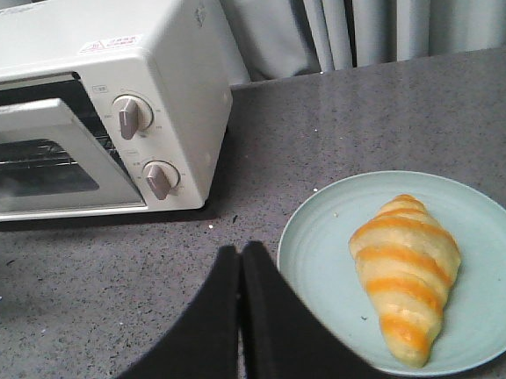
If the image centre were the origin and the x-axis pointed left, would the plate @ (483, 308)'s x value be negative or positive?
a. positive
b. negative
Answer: b.
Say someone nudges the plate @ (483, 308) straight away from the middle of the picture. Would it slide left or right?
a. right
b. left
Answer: a.
